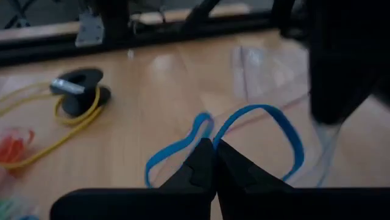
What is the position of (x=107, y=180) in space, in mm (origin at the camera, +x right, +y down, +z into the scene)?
(-93, 72, 206)

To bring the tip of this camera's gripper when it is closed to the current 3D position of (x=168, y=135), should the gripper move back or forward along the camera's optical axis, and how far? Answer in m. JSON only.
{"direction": "forward", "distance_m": 0.136}

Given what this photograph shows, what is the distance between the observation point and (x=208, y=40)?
424 mm

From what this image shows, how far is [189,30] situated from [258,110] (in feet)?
0.79

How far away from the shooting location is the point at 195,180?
61 mm

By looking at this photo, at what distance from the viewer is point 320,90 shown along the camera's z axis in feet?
0.33

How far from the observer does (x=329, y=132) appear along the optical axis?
0.811 feet

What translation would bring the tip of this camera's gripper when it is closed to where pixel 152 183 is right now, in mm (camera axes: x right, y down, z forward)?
(-55, 55, 94)

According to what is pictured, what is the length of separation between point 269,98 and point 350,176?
13.4 cm

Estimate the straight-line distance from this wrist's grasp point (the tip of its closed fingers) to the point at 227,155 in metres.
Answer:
0.03

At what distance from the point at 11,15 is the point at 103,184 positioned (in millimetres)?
3262

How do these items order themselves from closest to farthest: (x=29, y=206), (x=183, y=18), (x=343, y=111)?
1. (x=343, y=111)
2. (x=29, y=206)
3. (x=183, y=18)

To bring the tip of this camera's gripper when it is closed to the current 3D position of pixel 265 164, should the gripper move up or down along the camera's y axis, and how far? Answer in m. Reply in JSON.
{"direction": "down", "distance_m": 0.039}

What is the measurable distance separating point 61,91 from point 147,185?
0.536 feet

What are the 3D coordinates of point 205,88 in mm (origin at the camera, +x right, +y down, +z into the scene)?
(14, -37, 311)

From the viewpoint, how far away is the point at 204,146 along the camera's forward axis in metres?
0.09

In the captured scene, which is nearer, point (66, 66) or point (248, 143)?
point (248, 143)

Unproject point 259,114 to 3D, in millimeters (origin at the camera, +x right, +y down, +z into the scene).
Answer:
(86, 4, 270)

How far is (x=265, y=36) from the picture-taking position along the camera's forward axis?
43.6cm

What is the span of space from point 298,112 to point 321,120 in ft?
0.60

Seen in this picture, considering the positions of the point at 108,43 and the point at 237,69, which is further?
the point at 108,43

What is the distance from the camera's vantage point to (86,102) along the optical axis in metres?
0.27

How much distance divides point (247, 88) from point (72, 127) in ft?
0.84

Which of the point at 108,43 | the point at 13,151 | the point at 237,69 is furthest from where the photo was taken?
the point at 108,43

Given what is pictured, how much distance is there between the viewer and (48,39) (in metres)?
0.39

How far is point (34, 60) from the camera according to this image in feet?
1.20

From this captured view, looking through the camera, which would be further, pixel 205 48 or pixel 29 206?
pixel 205 48
